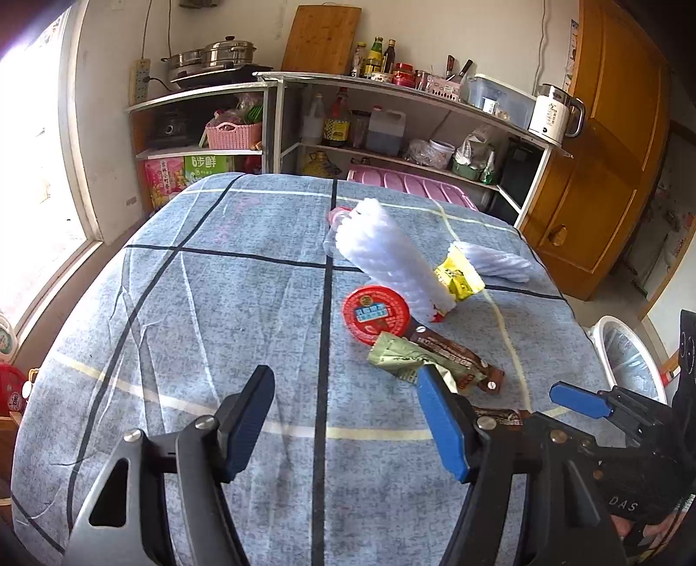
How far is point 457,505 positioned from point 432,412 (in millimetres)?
89

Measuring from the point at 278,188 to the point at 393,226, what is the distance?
10.67 inches

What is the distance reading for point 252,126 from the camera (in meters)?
0.749

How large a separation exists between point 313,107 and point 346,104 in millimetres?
144

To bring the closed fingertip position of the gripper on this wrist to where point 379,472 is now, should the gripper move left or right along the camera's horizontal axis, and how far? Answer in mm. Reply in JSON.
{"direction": "right", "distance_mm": 20}

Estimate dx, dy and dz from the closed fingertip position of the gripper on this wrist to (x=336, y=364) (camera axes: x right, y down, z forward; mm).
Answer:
(-5, 9, 49)

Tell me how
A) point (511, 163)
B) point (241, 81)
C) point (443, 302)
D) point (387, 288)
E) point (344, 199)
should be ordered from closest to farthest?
point (387, 288), point (443, 302), point (344, 199), point (241, 81), point (511, 163)

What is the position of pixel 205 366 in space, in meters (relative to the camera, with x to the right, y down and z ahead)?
(-0.093, 0.045, 0.160)

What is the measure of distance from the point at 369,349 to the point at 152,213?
4.621 feet

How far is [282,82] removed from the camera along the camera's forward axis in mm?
654

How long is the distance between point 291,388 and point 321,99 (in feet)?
3.879

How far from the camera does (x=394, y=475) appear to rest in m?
0.129

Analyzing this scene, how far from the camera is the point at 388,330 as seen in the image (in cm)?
18.7

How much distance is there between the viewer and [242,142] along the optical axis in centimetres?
79.1

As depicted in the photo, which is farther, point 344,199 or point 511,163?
point 511,163

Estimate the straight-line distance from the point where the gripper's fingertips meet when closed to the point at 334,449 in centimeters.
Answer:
5.3

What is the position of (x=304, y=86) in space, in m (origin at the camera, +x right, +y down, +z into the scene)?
(-0.181, -0.961, 0.918)

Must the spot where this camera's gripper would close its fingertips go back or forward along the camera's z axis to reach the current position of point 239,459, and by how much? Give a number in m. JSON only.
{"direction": "back", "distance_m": 0.063}

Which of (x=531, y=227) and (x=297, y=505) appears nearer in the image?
(x=297, y=505)

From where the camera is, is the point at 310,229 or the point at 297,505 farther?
the point at 310,229

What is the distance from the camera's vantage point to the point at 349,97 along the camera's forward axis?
93.9cm

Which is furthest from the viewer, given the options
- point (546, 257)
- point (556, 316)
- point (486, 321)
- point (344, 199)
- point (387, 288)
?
point (546, 257)

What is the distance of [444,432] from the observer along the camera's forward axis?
0.079 metres

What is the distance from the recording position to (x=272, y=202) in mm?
332

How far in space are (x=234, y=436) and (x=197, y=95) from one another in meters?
1.079

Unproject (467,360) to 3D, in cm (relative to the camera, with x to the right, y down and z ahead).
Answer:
(9.3, 4.6, 18.4)

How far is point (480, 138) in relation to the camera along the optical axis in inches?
32.98
